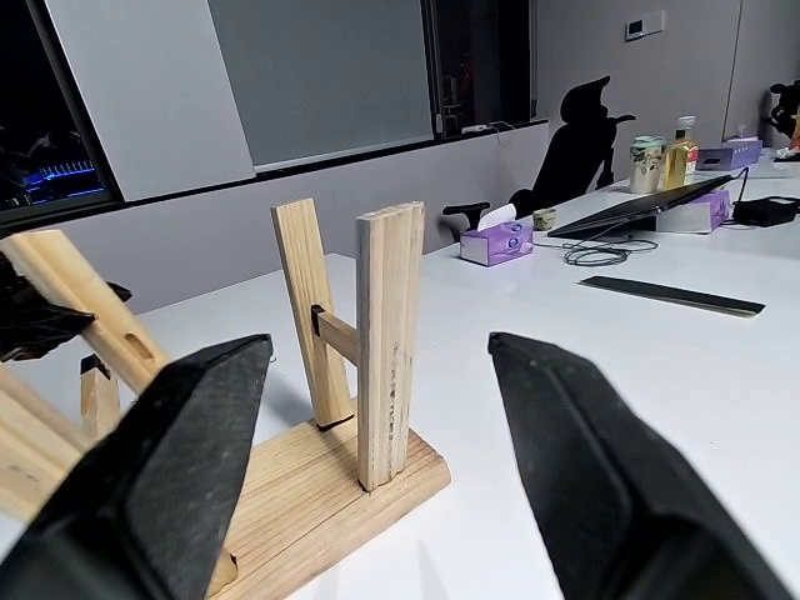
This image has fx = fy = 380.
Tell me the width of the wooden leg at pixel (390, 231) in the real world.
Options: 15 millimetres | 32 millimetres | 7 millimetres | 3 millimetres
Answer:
32 millimetres
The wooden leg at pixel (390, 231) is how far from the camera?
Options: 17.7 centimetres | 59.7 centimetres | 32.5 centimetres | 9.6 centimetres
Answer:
17.7 centimetres
